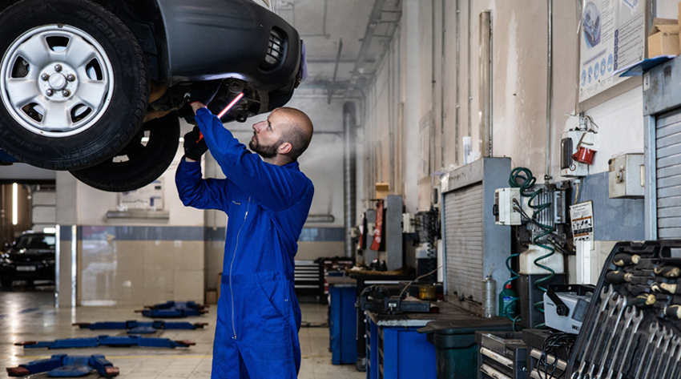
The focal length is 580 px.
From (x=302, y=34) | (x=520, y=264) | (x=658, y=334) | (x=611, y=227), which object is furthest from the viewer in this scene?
(x=302, y=34)

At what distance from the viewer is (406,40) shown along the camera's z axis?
253 inches

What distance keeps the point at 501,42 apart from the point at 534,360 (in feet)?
7.14

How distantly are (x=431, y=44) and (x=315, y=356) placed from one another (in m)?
3.16

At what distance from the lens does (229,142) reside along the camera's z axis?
1.75m

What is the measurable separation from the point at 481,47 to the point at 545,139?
1175mm

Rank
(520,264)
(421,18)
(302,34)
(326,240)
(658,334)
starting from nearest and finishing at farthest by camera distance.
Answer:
(658,334) < (520,264) < (421,18) < (302,34) < (326,240)

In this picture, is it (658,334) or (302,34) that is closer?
(658,334)

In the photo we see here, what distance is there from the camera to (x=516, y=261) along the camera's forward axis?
10.2 feet

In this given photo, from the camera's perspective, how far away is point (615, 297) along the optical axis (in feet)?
4.74

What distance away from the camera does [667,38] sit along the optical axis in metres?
1.52

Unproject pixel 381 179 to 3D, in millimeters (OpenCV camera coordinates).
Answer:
(620, -156, 8727)

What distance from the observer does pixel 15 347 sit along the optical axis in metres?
5.92

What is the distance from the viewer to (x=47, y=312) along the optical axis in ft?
28.8

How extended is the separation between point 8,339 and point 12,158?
5132 millimetres

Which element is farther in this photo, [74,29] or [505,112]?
[505,112]

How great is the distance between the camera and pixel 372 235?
754 centimetres

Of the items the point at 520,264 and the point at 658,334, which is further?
the point at 520,264

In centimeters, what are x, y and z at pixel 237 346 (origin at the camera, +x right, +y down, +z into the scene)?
(-34, 52, 192)

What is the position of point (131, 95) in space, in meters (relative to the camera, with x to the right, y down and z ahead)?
(-0.64, -0.29, 1.79)

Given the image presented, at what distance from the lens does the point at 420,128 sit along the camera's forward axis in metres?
6.10

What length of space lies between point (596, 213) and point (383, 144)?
20.9 ft

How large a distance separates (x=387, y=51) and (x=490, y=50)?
186 inches
